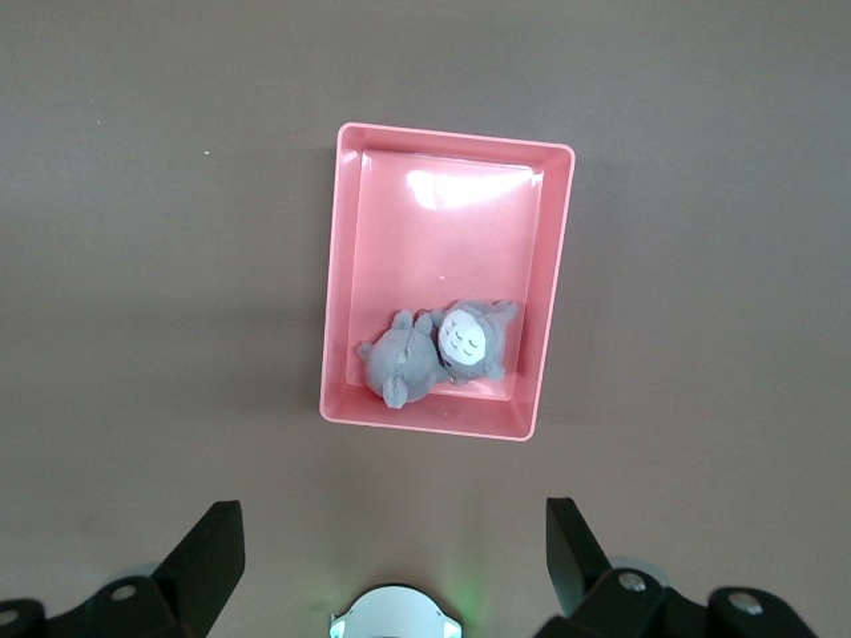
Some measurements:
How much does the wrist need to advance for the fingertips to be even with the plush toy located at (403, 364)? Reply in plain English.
To be level with the plush toy located at (403, 364), the gripper must still advance 430 millimeters.
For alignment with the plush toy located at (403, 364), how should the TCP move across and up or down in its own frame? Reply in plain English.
To line the gripper up with the plush toy located at (403, 364) in its own frame, it should move 14 millimeters to the left and 41 millimeters down.
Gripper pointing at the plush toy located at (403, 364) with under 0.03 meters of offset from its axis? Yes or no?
No.
